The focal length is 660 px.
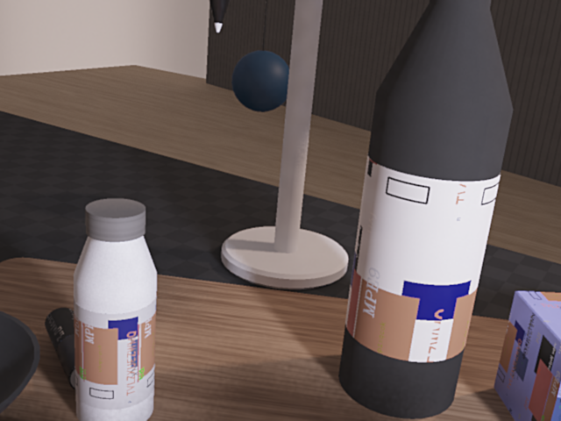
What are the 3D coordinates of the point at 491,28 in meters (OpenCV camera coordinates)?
(0.111, -0.095, 0.343)

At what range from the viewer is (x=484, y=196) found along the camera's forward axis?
14.01 inches

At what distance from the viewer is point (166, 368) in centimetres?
42.4

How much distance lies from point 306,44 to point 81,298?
0.282 m

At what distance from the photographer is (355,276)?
397 millimetres

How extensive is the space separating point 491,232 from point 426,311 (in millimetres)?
2506

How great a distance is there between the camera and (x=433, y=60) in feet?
1.109

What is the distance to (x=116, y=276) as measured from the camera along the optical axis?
33.4cm

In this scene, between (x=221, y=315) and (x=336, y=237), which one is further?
(x=336, y=237)

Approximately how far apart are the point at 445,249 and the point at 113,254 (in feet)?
0.578

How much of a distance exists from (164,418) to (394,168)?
192 millimetres

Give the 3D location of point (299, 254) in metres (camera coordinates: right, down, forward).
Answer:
(0.017, 0.039, 0.581)

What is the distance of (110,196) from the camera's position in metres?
0.725

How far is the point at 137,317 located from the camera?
34.5 centimetres

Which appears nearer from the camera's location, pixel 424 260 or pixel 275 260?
pixel 424 260

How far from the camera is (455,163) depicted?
1.121ft

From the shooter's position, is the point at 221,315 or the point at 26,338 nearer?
the point at 26,338
